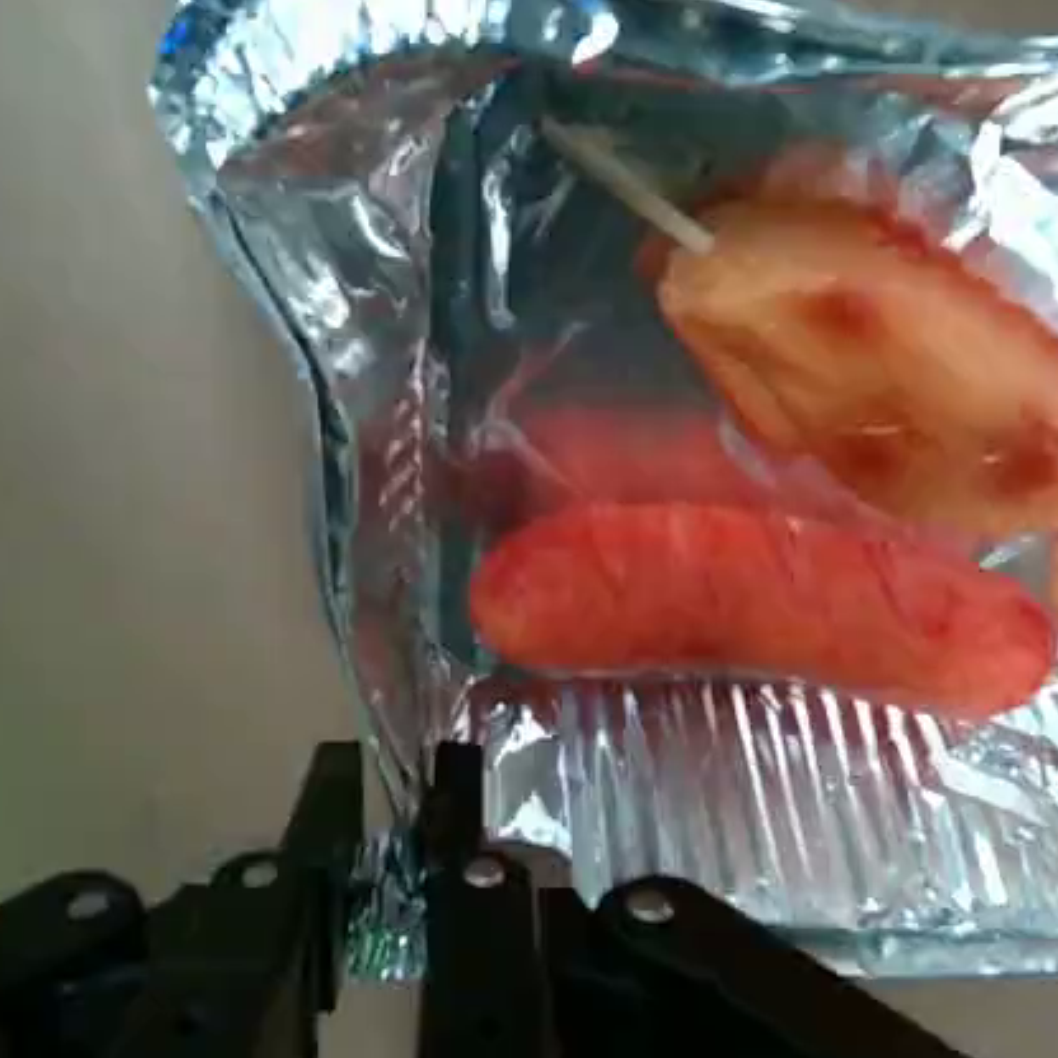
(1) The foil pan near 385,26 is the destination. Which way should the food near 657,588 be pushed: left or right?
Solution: left
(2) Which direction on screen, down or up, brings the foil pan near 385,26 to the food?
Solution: down
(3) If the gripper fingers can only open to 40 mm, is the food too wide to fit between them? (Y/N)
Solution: N
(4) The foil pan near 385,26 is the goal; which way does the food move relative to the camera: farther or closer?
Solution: closer
